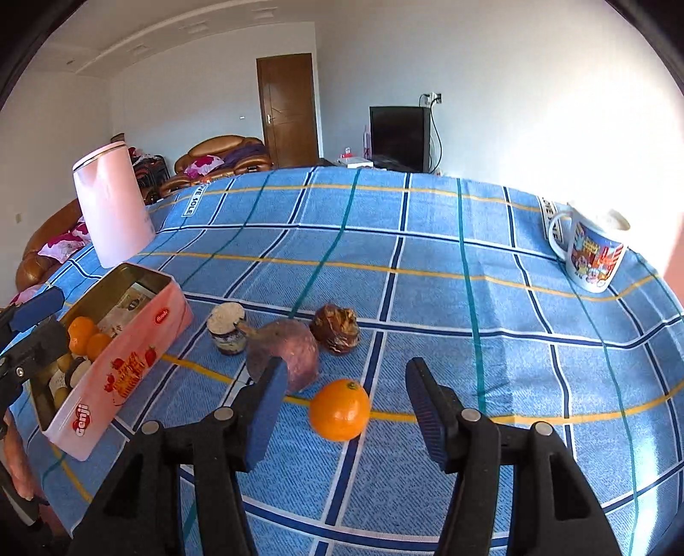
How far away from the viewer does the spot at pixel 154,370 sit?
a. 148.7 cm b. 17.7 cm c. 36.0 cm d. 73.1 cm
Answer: b.
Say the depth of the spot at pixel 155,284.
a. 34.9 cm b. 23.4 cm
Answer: b.
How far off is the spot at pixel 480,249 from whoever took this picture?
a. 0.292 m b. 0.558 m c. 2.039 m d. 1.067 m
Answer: a.
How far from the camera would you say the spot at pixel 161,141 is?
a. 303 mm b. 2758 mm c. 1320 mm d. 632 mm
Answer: b.
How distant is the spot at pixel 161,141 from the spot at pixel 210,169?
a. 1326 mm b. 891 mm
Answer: a.
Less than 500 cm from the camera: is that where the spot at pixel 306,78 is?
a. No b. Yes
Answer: b.
